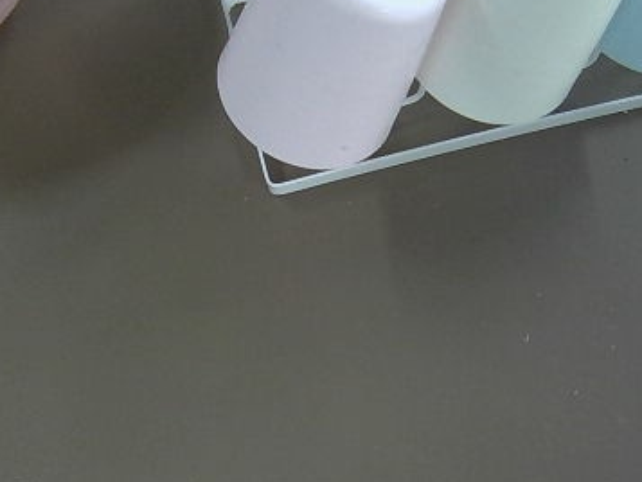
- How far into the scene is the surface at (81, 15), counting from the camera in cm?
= 45.0
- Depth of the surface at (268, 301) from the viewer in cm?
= 41.1
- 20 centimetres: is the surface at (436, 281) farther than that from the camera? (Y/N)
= Y
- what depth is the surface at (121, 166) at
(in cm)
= 42.9
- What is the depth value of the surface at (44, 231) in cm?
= 42.2
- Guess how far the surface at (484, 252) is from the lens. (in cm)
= 41.5
